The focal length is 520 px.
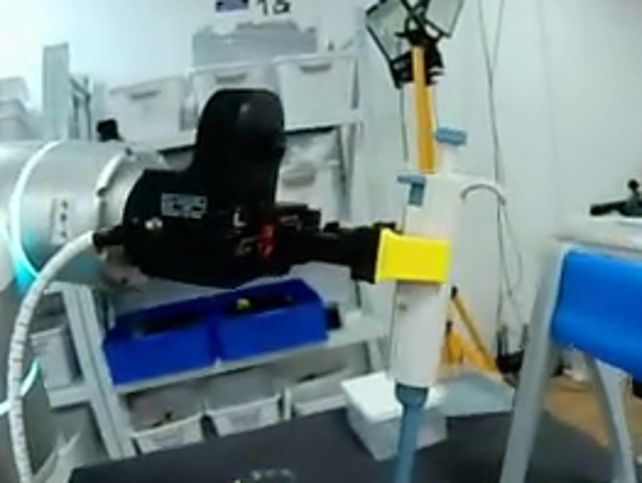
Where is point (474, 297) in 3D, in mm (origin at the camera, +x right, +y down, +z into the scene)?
(801, 291, 2621)

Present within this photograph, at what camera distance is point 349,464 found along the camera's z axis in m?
0.603

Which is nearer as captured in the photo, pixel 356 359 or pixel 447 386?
pixel 447 386

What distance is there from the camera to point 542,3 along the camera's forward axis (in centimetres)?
264.4

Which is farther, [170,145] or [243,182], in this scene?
[170,145]

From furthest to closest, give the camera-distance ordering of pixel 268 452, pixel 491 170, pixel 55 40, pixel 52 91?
pixel 491 170 > pixel 55 40 > pixel 52 91 > pixel 268 452

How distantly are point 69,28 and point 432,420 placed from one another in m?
2.437

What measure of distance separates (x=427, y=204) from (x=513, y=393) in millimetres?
479

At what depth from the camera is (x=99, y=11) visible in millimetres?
2177

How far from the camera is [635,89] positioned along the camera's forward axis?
281.8 cm

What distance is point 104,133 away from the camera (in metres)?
1.971

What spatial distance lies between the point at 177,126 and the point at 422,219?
1.787 metres

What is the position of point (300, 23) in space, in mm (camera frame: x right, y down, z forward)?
(-147, -1061, 2381)

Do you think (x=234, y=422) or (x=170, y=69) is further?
(x=170, y=69)

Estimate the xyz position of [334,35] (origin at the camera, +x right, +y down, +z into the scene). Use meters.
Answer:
(0.024, -1.013, 2.421)

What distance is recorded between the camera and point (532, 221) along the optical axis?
2.681m

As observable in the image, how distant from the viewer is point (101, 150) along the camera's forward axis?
0.315 m

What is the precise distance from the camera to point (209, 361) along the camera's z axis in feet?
6.046

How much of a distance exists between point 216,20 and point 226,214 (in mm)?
2321

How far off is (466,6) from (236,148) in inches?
106.31

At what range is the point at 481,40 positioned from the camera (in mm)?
2569

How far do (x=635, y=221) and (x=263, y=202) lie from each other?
7.240 feet

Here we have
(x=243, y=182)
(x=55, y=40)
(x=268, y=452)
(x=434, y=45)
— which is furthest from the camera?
(x=55, y=40)
